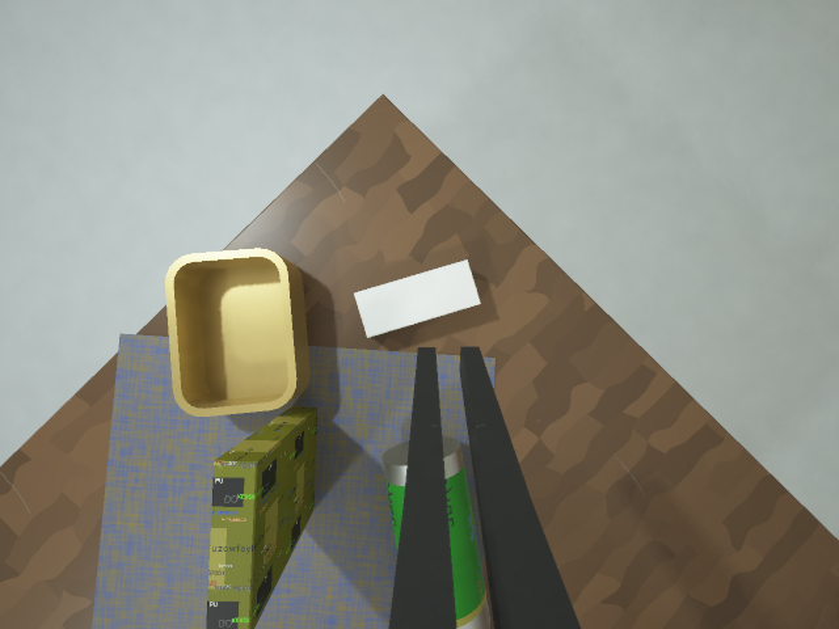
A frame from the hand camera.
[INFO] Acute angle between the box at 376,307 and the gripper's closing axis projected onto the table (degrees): 16 degrees
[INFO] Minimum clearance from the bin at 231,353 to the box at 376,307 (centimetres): 5cm
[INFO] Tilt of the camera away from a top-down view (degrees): 3 degrees
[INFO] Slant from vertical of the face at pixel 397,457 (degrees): 0 degrees
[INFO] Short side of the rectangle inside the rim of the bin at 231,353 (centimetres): 8cm
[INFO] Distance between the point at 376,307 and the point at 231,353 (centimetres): 13cm
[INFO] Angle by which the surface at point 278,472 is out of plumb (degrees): 0 degrees
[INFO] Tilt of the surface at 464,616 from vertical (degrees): 69 degrees
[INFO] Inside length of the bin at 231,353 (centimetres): 11cm
